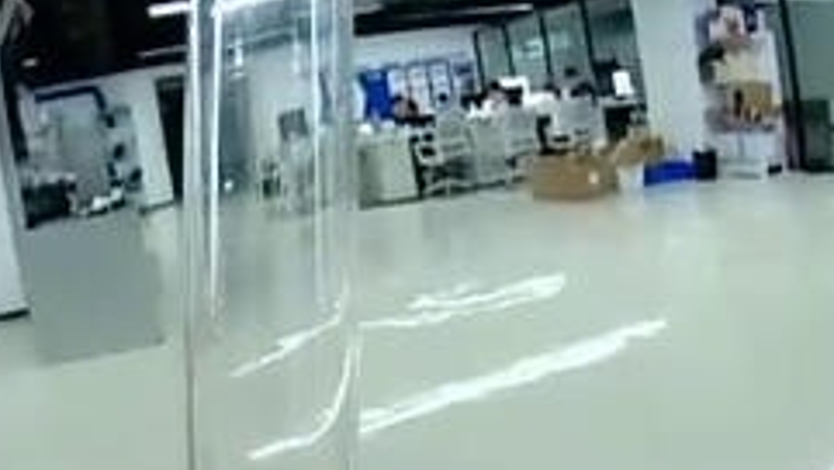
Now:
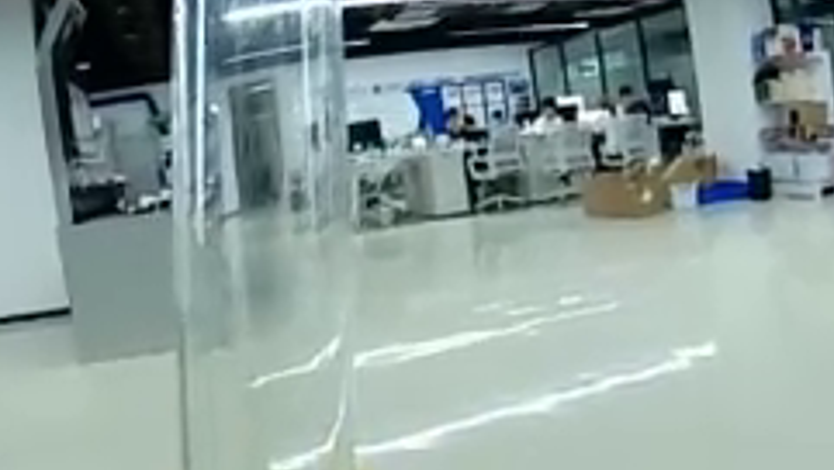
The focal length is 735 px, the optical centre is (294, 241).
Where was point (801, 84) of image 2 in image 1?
[744, 65]
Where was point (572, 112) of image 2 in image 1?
[517, 94]
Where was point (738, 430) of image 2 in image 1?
[686, 414]
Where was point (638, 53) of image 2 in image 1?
[582, 34]
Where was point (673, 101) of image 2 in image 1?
[617, 82]
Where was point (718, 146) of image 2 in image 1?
[663, 127]
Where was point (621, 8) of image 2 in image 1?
out of view
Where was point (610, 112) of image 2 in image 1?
[555, 94]
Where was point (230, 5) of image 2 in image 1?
moved
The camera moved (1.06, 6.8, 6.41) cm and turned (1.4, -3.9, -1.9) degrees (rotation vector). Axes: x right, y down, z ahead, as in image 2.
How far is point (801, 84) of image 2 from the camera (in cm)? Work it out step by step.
Match in image 1: (744, 65)
Lens distortion: too large to triangulate
Depth by eye ≈ 488.8 cm
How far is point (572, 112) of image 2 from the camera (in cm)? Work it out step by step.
Match in image 1: (517, 94)
Lens distortion: too large to triangulate
Depth by eye ≈ 560.7 cm
